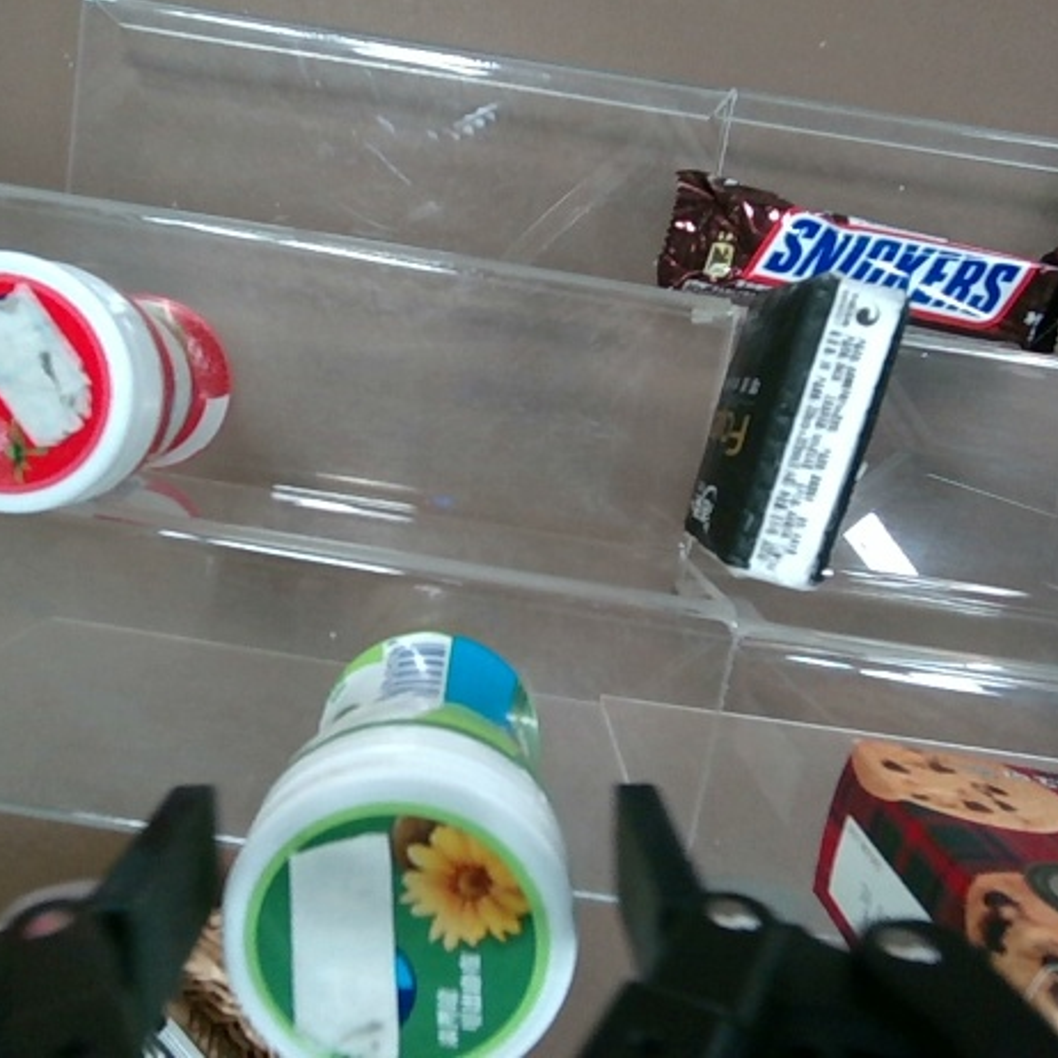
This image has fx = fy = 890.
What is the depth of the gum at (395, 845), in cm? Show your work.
Real span ≈ 4.8 cm
Edges: (243, 845), (564, 845)
Span in the image = 564 − 243 = 321 px
Depth = focal length × real span / span in the image = 890 × 4.8 / 321 = 13.3 cm
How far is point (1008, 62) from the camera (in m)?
0.336
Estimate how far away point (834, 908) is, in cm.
20.5
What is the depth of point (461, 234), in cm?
34.4
